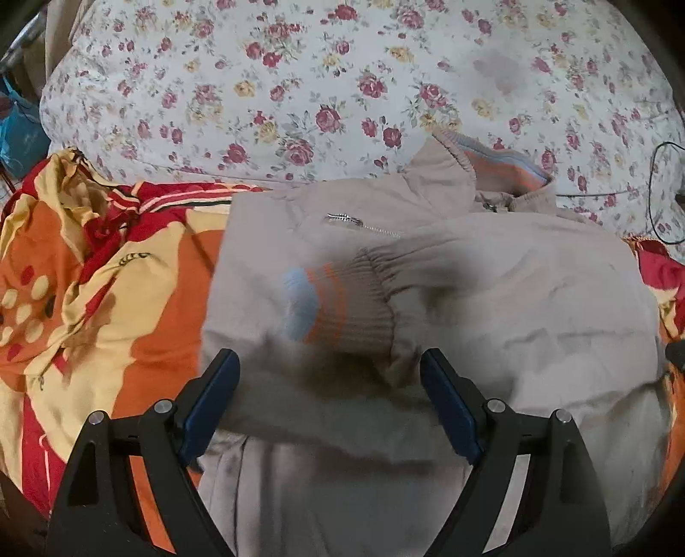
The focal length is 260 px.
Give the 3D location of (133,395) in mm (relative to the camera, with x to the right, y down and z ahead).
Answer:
(-143, 83, 139)

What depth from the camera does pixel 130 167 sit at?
279 mm

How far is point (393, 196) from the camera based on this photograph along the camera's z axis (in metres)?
0.225

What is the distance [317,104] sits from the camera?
224 mm

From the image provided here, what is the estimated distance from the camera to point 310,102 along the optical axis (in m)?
0.223

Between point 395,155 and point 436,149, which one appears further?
point 395,155

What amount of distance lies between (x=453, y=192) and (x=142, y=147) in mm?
391

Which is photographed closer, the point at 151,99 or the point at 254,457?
the point at 254,457

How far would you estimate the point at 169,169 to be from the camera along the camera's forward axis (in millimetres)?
279

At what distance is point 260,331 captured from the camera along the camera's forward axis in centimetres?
14.6

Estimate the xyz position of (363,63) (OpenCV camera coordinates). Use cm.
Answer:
(3.4, -22.1, 20.0)

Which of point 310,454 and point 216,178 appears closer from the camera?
point 310,454

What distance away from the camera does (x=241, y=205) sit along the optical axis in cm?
20.4

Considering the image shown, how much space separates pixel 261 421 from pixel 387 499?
0.073 m

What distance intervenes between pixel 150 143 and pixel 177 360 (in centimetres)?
29.7

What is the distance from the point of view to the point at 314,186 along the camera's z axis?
8.94 inches

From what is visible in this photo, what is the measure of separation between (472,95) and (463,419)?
0.285 m

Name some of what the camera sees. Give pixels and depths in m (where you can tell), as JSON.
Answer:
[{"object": "blue bag", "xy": [17, 133]}, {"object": "beige zip jacket", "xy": [492, 291], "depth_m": 0.131}, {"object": "white floral sheet", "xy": [321, 86], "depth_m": 0.215}, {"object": "ribbed cuff", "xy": [338, 300]}]
